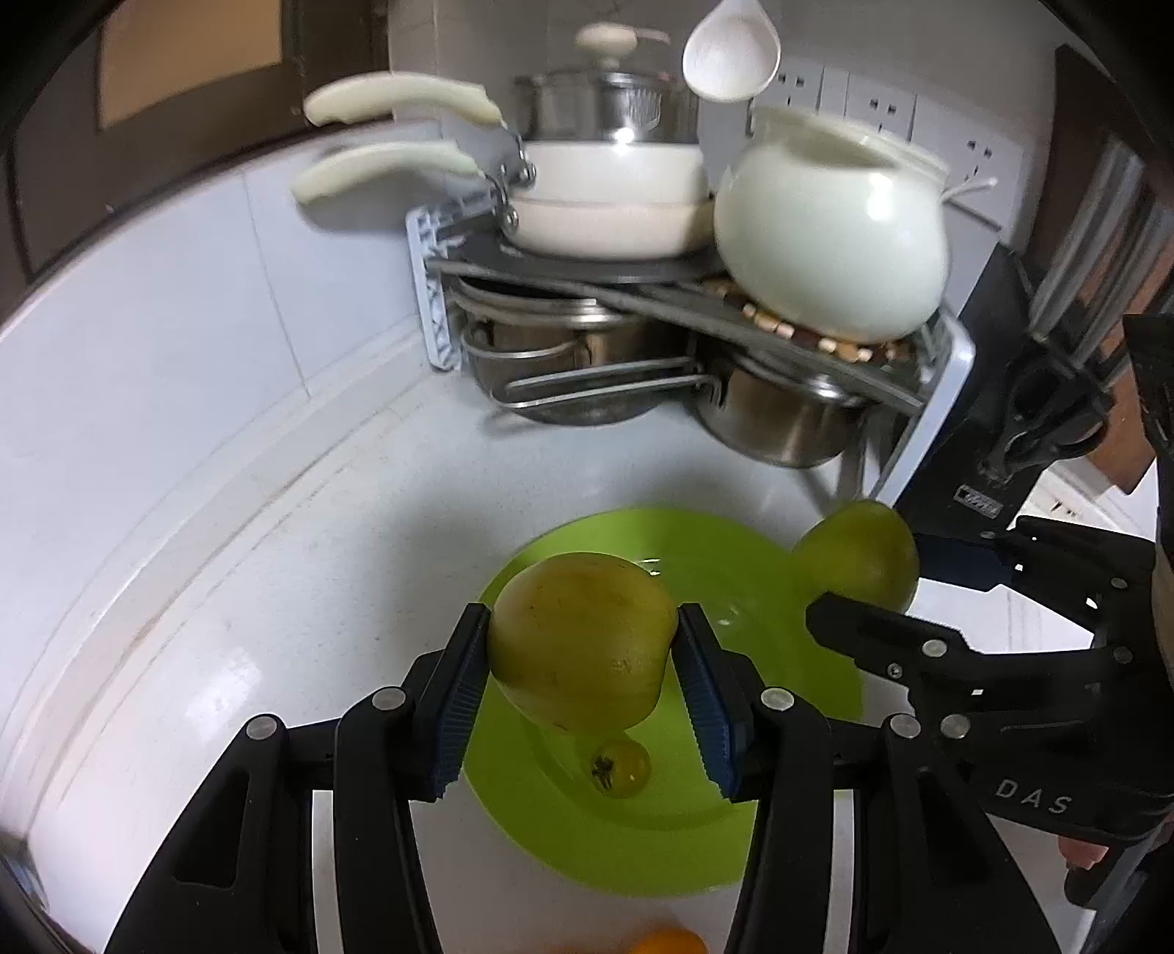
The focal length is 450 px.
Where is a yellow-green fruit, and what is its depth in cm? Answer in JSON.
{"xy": [582, 646], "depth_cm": 9.2}
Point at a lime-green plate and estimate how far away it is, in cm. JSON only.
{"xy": [746, 587], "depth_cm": 25.2}
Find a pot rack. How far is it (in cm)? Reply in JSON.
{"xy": [755, 336], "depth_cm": 23.1}
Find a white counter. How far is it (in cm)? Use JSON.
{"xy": [219, 587], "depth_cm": 24.7}
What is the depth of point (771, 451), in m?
0.33
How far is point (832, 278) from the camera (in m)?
0.18
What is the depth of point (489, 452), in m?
0.34
